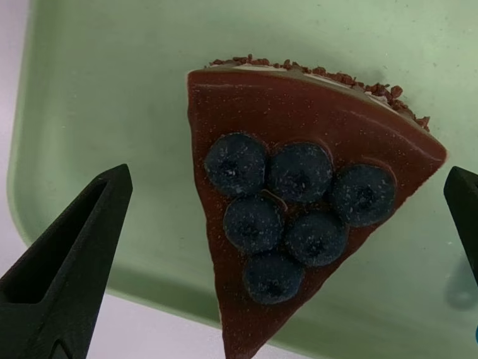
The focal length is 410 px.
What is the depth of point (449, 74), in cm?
13.7
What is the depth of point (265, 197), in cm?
10.7
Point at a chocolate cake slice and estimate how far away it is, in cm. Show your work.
Location: (316, 152)
Opposite edges: (206, 218), (425, 180)
Apparent size = √((425 - 206)² + (218 - 180)²) = 222 px
True size ≈ 5.9 cm
Depth = focal length · true size / apparent size = 410 · 5.9 / 222 = 10.9 cm
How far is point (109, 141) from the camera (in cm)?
15.6
